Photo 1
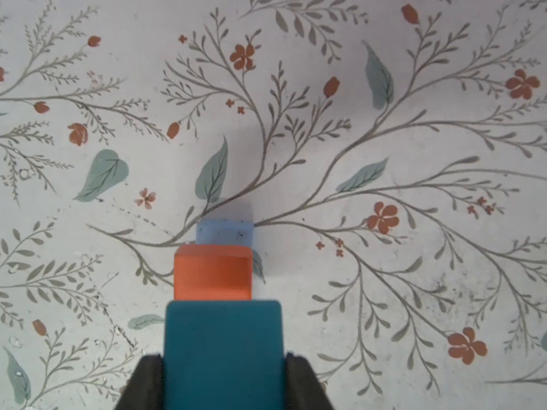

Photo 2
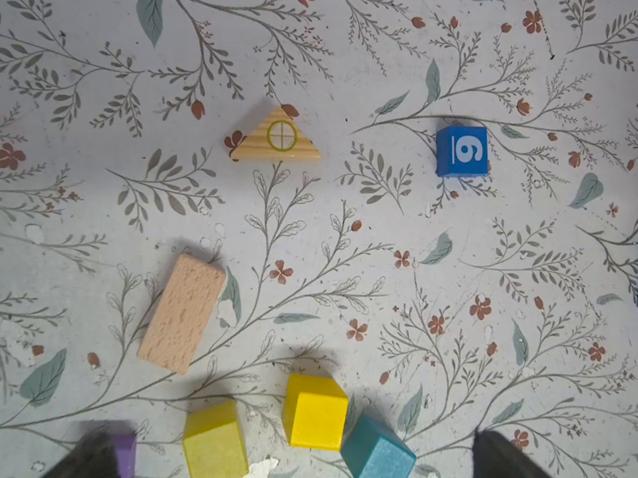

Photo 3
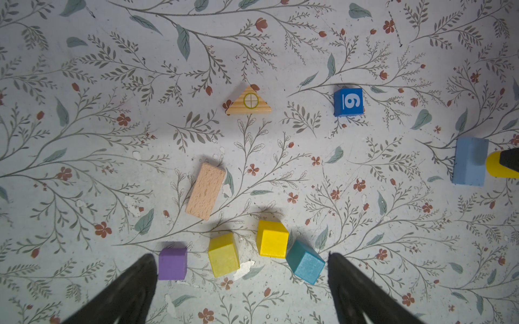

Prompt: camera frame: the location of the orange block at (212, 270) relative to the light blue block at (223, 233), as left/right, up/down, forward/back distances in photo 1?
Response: left by 0.4 cm, down by 0.5 cm and back by 4.5 cm

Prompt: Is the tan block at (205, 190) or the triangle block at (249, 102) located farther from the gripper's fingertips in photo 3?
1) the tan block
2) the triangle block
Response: 2

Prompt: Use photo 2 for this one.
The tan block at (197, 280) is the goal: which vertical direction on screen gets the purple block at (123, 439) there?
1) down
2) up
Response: 2

